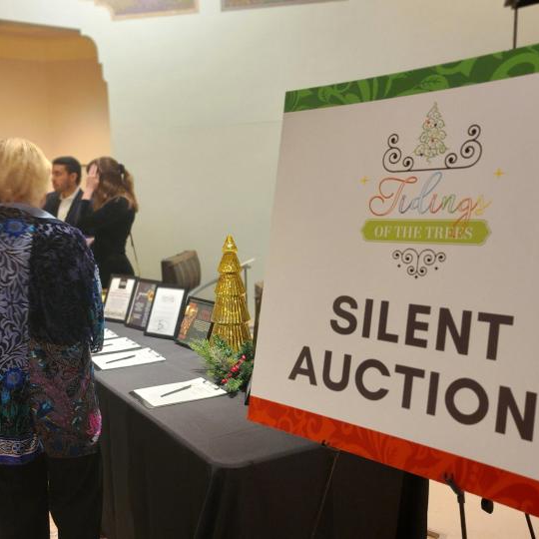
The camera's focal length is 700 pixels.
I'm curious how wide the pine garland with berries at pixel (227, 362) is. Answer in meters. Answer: 0.20 m or so.
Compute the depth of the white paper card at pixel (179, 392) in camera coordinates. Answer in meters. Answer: Roughly 2.07 m.
